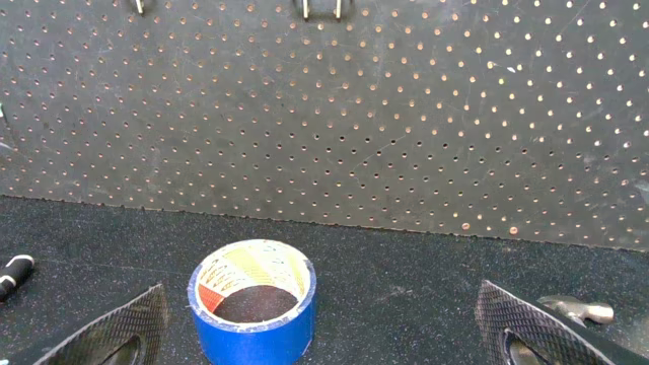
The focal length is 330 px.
To centre the perforated board at (436, 116), which direction would be counterproductive to pan, right or left?
(a) left
(b) right
(a) left
Which way should the perforated board at (436, 116) slide to reach the farther side edge of the photo, left or right?
(a) right
(b) left
(b) left
